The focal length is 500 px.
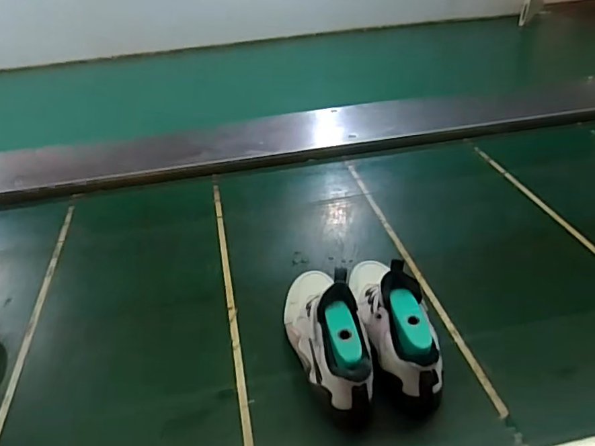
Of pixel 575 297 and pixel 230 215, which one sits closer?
pixel 575 297

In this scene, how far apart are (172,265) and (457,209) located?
0.544 m

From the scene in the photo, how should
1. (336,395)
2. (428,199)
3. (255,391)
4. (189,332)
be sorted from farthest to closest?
(428,199)
(189,332)
(255,391)
(336,395)

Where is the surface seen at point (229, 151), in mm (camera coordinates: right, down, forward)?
(-157, -166, 1147)

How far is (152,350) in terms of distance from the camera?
0.732 metres

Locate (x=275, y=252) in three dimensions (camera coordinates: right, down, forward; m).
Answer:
(-0.039, 0.054, 0.896)

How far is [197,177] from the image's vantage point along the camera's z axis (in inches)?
43.57

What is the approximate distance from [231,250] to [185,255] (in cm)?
8.4

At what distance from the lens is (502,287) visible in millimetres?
758

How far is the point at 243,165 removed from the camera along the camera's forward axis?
1.132 meters

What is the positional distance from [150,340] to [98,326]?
0.093m

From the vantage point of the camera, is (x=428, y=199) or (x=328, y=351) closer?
(x=328, y=351)

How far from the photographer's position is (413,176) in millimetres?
1082

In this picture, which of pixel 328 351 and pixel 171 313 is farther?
pixel 171 313

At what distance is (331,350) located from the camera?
57.5 cm

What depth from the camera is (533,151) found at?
117.9cm

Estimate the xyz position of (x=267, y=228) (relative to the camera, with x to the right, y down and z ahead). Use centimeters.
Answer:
(-5.7, 1.1, 96.3)

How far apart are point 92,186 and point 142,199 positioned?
11.9 centimetres

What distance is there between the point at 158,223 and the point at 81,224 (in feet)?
0.528

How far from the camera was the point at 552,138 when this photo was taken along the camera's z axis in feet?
3.792

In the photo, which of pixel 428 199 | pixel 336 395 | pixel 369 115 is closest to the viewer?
pixel 336 395

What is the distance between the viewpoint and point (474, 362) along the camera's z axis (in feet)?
2.179

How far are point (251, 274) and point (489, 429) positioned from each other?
0.436m
